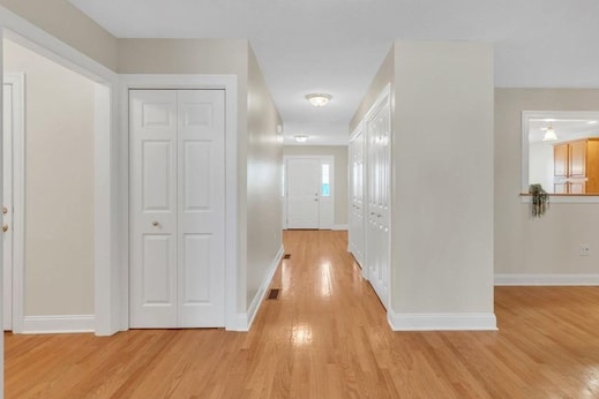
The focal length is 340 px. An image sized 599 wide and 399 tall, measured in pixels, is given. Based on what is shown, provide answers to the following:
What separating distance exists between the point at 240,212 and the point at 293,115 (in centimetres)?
336

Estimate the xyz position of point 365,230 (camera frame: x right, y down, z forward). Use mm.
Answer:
(891, 406, 4560)

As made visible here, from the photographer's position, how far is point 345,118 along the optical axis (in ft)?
19.8

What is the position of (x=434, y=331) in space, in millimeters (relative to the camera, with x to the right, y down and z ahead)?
(1126, 1094, 2808)

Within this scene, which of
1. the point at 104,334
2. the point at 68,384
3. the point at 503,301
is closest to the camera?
the point at 68,384

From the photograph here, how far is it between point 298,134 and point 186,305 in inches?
214

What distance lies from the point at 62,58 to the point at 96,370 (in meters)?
2.06

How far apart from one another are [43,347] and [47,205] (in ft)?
3.56

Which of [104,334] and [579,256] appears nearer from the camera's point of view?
[104,334]

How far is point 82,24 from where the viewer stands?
249cm

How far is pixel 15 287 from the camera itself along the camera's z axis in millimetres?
2938

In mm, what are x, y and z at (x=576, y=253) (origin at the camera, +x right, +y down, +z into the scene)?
(3448, 666, 4071)

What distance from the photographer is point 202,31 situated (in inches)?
108

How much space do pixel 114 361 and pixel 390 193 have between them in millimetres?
2436

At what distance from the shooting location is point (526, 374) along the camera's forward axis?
6.98 ft

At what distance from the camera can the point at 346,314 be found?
3.24 metres

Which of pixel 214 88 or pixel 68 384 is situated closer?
pixel 68 384

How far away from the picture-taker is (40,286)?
2947 millimetres

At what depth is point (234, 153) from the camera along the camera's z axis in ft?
9.44

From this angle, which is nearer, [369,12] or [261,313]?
[369,12]

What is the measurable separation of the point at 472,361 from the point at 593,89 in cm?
389

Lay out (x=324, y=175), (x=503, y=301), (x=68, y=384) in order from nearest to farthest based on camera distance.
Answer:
(x=68, y=384), (x=503, y=301), (x=324, y=175)

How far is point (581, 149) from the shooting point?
6.42m
